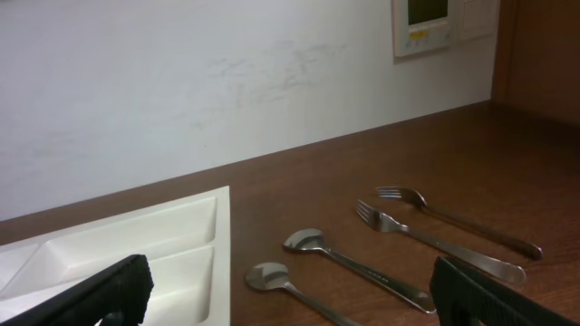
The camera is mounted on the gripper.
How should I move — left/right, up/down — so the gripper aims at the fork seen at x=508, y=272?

20.9 cm right; 13.8 cm down

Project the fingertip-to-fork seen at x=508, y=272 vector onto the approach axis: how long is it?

approx. 13.7 cm

